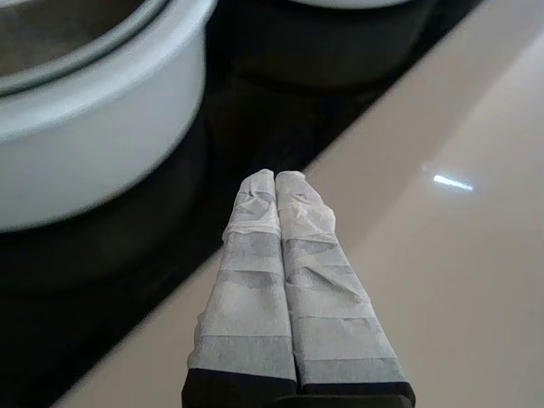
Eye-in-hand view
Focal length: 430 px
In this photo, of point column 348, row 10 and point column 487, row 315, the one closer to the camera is point column 487, row 315.
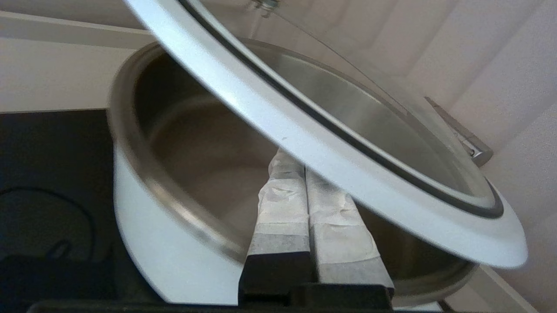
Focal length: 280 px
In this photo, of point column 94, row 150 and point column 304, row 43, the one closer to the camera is point column 94, row 150.
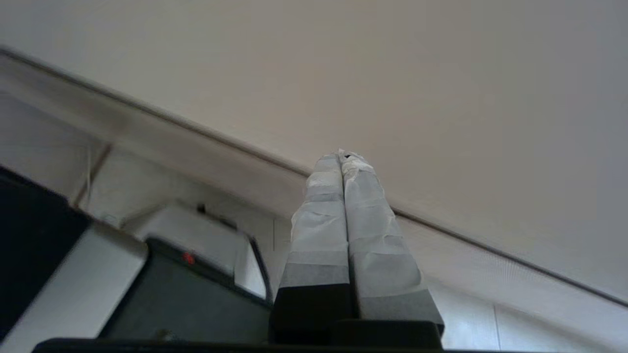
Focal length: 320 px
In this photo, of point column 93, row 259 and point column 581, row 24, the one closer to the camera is point column 581, row 24.
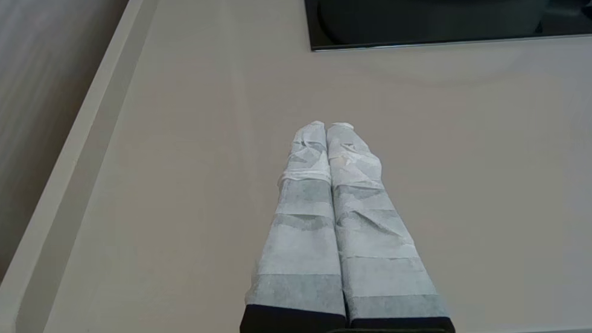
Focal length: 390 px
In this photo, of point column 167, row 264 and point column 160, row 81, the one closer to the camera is point column 167, row 264.
